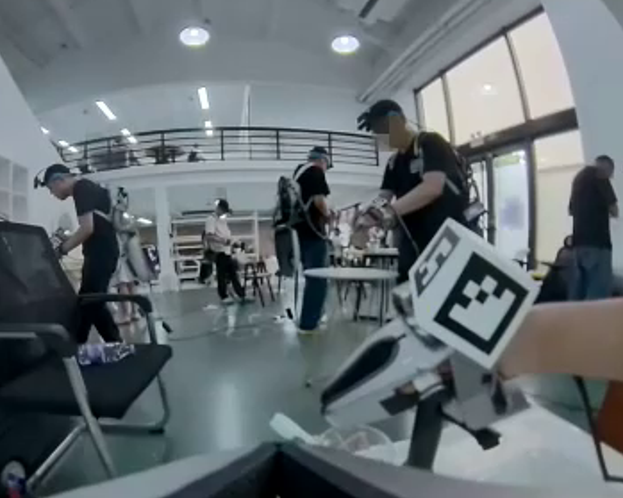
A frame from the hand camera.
Operator: What's the depth of the surface at (472, 127) in this frame, in feet? Roughly is fine. Answer in a sentence.
Robot: Along the camera's viewing axis, the surface at (472, 127) is 15 ft out.
Operator: Range to the surface at (129, 174), in feet? Roughly is fine. Answer in a sentence.
Robot: The camera is separated from the surface at (129, 174) by 15 ft.
Operator: Depth reading at the surface at (286, 106), in feet? Roughly is fine. Answer in a sentence.
Robot: The surface at (286, 106) is at a depth of 20 ft.
